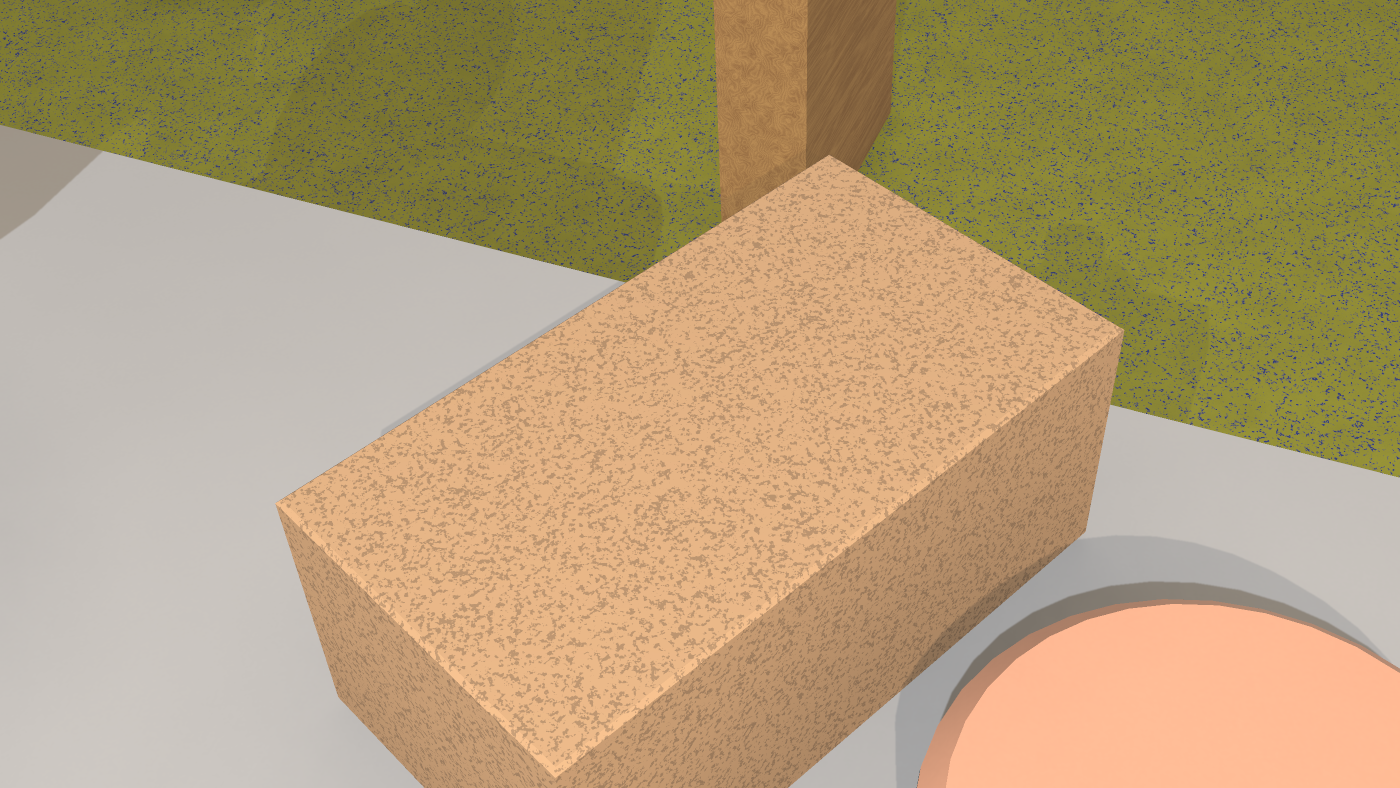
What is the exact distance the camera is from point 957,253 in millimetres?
286

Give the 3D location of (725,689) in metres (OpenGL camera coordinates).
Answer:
(0.004, -0.042, -0.240)

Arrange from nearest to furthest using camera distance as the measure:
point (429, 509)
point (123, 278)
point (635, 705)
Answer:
point (635, 705) → point (429, 509) → point (123, 278)

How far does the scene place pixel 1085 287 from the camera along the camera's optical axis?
5.339ft

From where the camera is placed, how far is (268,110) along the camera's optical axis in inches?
73.99

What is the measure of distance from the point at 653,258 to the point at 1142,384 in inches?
19.05

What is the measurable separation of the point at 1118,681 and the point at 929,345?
0.060 meters

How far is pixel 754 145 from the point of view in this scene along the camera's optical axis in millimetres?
1578

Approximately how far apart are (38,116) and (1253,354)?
1309mm

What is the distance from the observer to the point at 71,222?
38.4cm

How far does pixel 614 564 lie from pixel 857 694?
55 millimetres

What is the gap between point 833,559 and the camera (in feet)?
0.795

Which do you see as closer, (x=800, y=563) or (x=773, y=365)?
(x=800, y=563)

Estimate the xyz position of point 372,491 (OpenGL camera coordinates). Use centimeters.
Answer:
(-4.9, -1.4, -25.4)

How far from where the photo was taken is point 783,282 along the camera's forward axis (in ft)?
0.928

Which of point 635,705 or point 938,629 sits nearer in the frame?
point 635,705

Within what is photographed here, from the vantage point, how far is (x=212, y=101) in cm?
189.5

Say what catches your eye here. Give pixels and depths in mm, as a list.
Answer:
- box (711, 504): 249 mm
